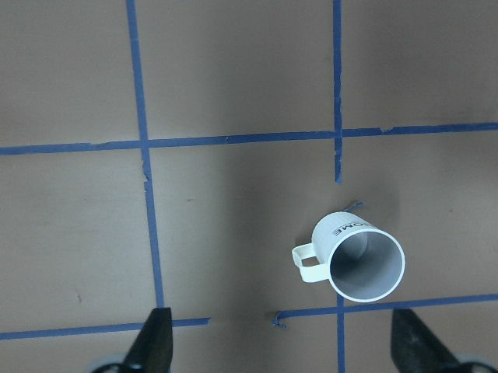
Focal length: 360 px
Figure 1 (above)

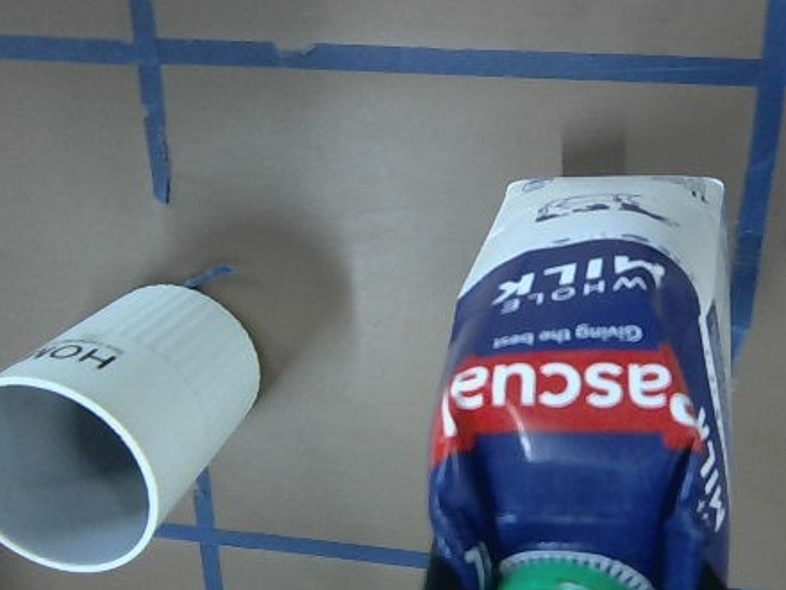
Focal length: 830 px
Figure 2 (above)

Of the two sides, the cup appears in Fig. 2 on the left.
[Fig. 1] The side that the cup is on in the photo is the right.
